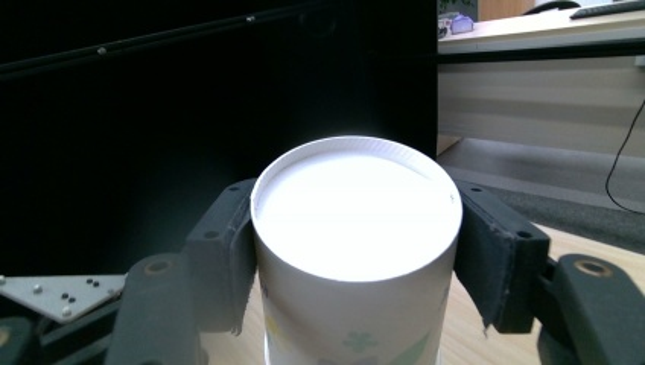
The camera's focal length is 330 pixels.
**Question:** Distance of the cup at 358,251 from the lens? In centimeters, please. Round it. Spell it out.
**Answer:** eight centimetres

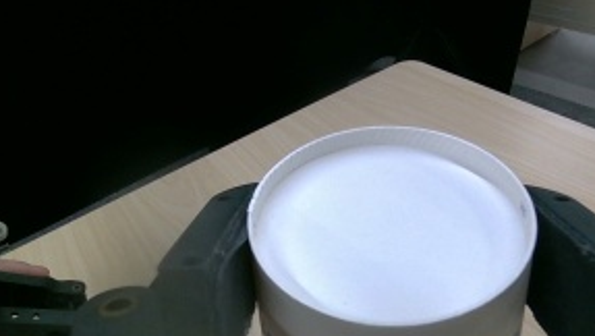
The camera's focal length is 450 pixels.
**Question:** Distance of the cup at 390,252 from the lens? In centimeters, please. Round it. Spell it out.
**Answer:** eight centimetres

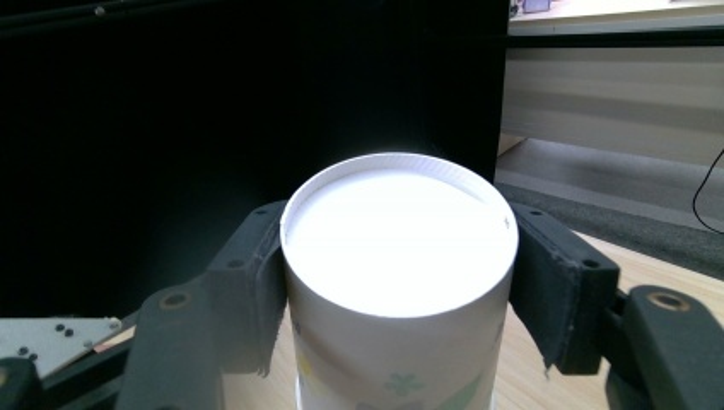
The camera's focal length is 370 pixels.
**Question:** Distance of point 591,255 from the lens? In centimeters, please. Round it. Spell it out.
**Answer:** seven centimetres

